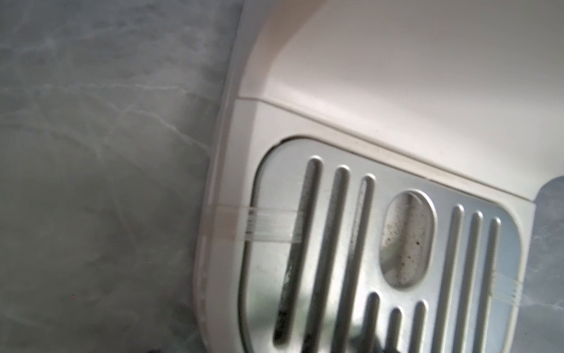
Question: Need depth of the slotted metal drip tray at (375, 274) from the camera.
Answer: It's about 96 mm away.

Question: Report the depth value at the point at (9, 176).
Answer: Approximately 85 mm.

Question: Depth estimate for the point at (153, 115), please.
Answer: Around 99 mm.

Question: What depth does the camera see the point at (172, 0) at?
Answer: Close to 102 mm.

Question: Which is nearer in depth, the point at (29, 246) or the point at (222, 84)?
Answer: Going with the point at (29, 246).

